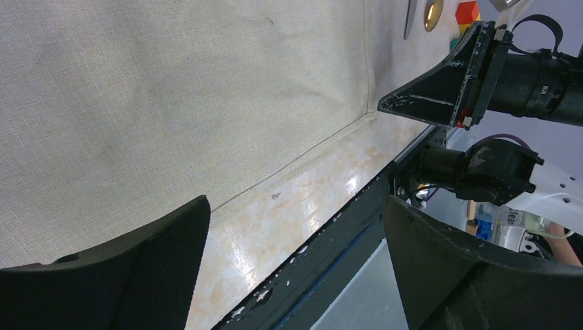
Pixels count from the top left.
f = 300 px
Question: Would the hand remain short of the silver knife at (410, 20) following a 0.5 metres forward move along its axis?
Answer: no

